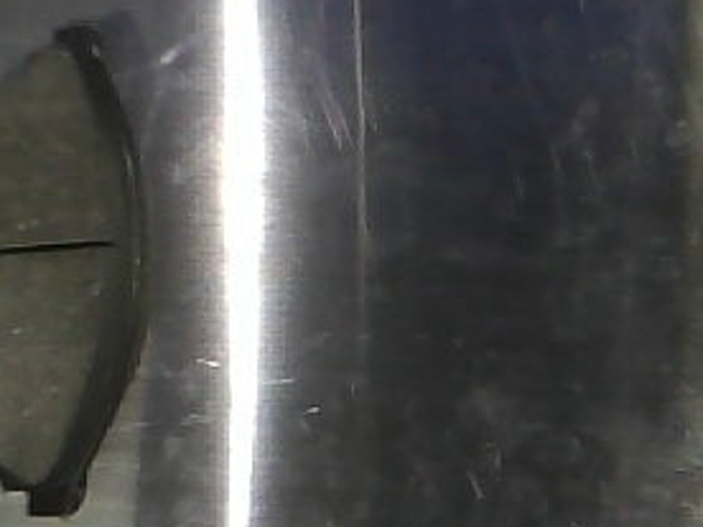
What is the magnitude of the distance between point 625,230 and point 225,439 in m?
0.10

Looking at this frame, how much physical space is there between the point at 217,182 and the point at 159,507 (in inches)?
3.08

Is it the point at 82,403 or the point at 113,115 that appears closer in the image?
the point at 82,403

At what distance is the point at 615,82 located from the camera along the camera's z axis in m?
0.29

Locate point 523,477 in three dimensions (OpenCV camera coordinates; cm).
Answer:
(3.8, 4.8, 27.8)

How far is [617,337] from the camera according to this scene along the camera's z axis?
28.1 centimetres

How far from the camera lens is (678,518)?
0.881ft

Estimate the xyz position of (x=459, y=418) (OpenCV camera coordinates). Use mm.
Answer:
(25, 35, 284)

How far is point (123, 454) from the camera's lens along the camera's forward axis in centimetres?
29.5

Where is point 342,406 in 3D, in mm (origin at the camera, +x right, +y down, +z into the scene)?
(-2, 33, 290)

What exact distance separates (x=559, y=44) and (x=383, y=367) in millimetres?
88

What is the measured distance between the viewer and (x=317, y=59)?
311 millimetres

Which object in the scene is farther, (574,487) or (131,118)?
(131,118)

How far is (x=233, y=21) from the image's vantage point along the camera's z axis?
31.7 cm

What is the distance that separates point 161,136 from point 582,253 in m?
0.10

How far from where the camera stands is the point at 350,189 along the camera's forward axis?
0.30 metres

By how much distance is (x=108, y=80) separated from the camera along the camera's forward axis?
315 millimetres

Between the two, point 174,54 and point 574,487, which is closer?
point 574,487

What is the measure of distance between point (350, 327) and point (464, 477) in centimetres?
4.4

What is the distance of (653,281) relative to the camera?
0.925 ft

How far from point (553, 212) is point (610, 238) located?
0.047 feet
